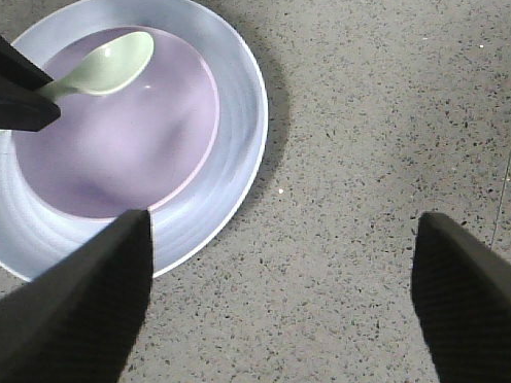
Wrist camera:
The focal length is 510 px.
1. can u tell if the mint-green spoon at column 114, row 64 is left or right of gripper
left
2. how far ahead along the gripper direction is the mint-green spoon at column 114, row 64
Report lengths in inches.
7.3
